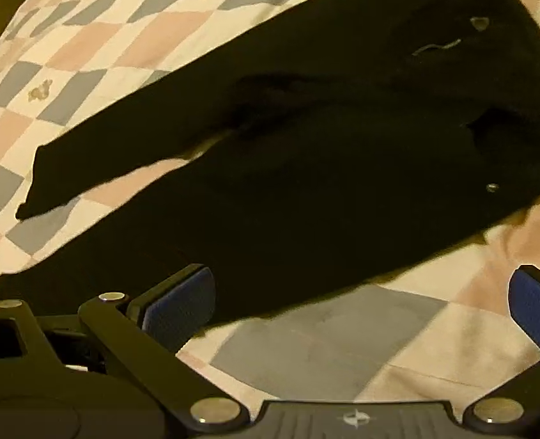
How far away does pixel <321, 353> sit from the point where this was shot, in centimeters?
Roughly 39.1 centimeters.
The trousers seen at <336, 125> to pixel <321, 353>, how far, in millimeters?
I'd say 208 millimeters.
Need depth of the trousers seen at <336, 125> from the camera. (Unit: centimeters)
I'd say 44.1 centimeters.
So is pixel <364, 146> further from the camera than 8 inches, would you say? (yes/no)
yes
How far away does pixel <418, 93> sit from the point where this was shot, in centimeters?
That's 41.2 centimeters.
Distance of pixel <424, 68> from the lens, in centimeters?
I'd estimate 41.8 centimeters.
